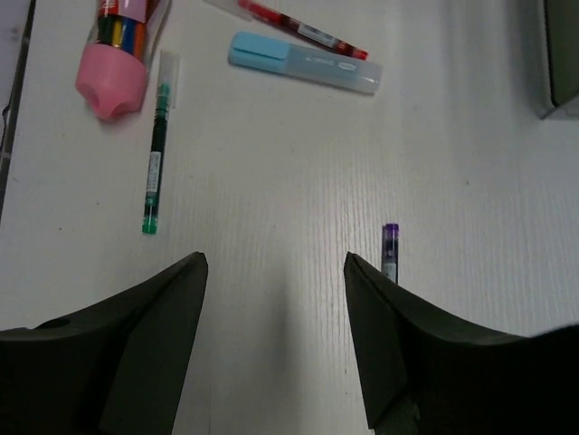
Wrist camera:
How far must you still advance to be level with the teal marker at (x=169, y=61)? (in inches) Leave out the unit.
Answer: 7.5
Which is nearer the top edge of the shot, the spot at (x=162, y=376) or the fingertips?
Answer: the fingertips
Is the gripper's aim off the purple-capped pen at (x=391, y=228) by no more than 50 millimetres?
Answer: no
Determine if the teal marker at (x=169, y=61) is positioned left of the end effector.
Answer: yes
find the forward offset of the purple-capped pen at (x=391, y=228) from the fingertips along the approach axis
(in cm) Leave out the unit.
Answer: 7.7
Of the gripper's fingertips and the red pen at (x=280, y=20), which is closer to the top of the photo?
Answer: the red pen at (x=280, y=20)
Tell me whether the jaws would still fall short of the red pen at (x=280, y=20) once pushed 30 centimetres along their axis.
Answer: no
